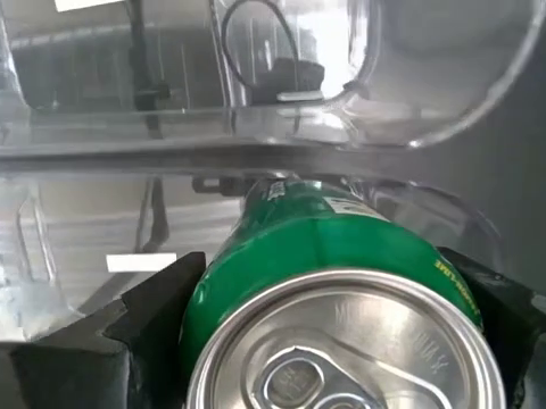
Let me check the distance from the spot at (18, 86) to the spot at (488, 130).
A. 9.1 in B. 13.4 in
A.
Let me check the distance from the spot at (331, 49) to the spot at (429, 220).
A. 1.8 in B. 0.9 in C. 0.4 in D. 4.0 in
D.
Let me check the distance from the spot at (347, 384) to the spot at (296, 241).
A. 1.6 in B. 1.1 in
B.
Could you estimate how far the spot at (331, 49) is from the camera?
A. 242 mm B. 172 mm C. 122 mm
B.
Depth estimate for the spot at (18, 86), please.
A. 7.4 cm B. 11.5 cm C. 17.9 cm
C.
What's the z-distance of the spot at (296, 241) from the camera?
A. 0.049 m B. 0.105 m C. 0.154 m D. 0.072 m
D.
